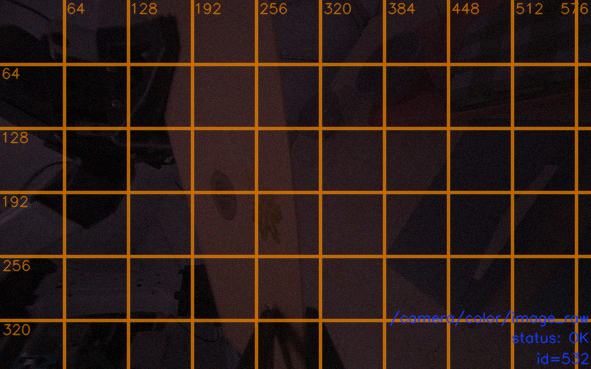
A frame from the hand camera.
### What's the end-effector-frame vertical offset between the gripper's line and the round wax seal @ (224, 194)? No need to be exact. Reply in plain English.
Move 4cm up.

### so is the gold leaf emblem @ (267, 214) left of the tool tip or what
Yes.

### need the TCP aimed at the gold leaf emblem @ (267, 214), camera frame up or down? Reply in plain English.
In the picture, up.

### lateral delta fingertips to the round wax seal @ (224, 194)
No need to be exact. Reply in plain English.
For the round wax seal @ (224, 194): 4cm to the left.

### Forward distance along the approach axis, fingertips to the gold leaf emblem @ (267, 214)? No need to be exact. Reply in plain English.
1cm in the pointing direction.

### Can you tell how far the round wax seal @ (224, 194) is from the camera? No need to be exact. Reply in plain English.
It's 11cm away.

